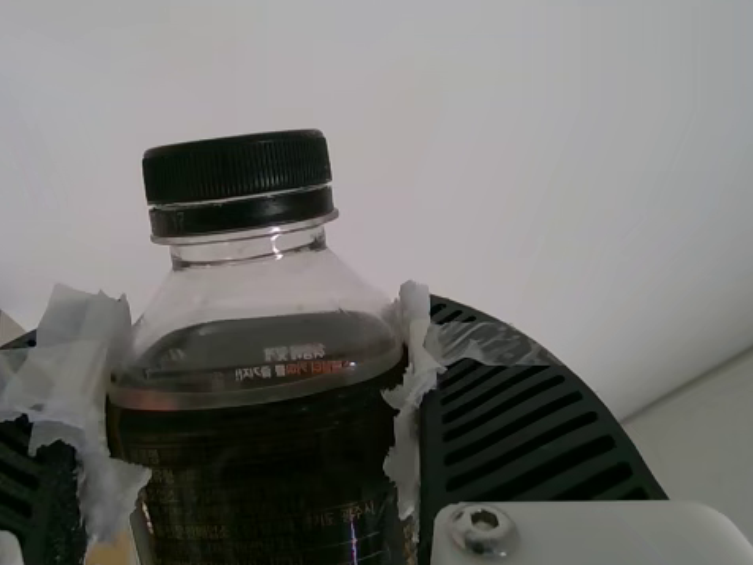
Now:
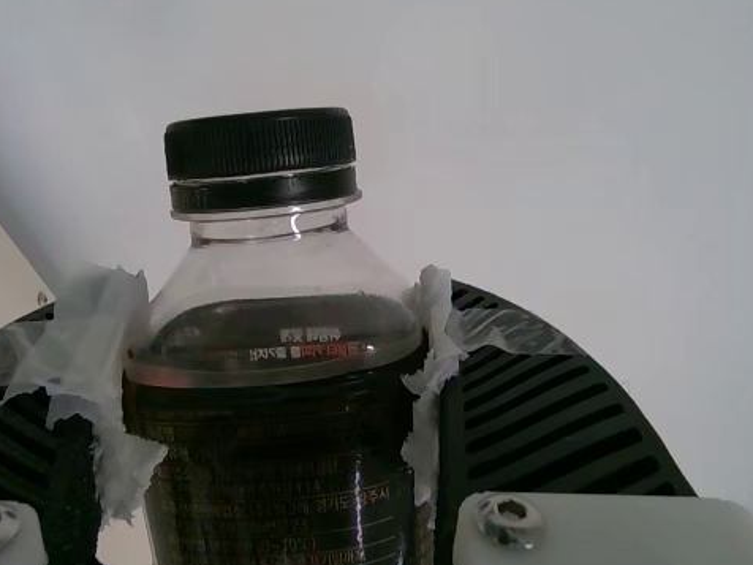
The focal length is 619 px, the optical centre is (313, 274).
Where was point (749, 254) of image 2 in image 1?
out of view
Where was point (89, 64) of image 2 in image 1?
out of view
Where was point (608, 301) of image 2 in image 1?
[446, 44]
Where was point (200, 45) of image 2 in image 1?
out of view
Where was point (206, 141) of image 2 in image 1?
on the gripper
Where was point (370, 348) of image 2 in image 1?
moved
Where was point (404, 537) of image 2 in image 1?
on the gripper
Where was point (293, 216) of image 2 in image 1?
moved
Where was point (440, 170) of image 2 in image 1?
out of view
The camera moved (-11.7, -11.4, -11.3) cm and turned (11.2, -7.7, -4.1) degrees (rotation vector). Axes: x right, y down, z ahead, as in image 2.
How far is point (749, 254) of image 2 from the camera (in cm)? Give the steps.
Same point in image 1: out of view, so can't triangulate
Estimated depth ~ 63.0 cm
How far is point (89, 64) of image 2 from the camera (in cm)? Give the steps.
Same point in image 1: out of view, so can't triangulate
Estimated depth ~ 50.7 cm
